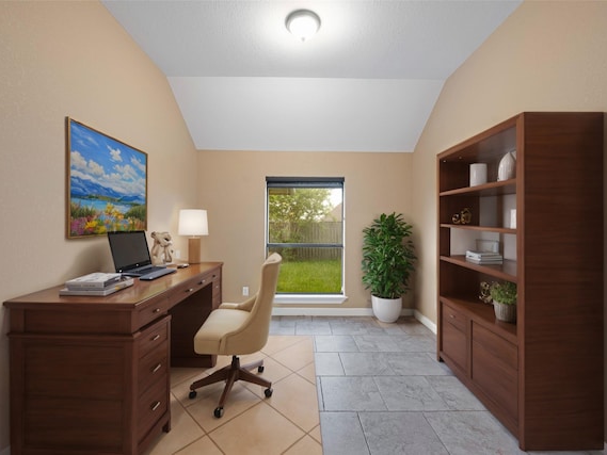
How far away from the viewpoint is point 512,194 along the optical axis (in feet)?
7.22

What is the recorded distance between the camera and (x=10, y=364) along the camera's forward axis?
4.33 ft

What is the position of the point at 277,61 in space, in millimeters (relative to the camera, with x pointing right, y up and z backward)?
(-252, 1628, -2619)

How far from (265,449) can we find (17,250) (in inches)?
67.3

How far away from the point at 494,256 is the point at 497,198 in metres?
0.56

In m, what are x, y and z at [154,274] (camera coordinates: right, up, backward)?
(-1.10, -0.34, -1.97)

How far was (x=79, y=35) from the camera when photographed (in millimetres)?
1741

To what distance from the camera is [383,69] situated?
2739 mm

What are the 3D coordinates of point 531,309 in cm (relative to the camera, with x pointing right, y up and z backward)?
(129, -46, -152)

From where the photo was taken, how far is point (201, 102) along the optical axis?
319cm

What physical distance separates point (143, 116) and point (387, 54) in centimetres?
234

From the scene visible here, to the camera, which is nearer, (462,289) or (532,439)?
(532,439)

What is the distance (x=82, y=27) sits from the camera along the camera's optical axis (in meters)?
1.76

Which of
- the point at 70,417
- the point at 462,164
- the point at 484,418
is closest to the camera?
the point at 70,417

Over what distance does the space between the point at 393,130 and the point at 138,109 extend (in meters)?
2.90

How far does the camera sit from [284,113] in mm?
3331

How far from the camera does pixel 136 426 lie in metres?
1.34

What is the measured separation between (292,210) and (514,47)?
2881mm

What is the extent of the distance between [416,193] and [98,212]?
353 cm

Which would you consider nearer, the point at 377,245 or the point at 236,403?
the point at 236,403

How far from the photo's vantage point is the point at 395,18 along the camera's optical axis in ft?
6.77

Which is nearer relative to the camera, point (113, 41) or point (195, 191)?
point (113, 41)

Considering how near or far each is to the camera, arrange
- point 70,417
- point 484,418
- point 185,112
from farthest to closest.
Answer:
point 185,112, point 484,418, point 70,417
